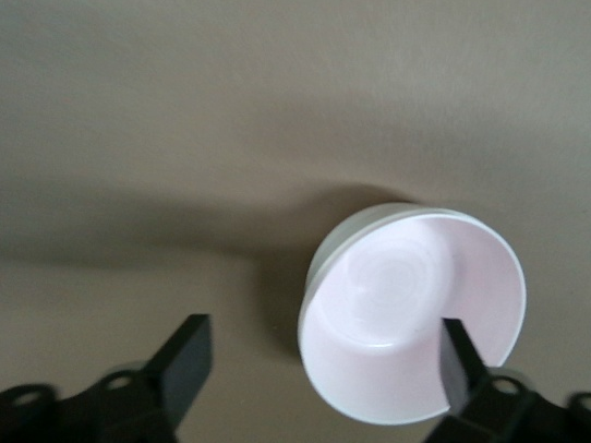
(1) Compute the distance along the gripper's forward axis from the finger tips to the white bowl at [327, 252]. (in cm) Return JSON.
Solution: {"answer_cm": 4.0}
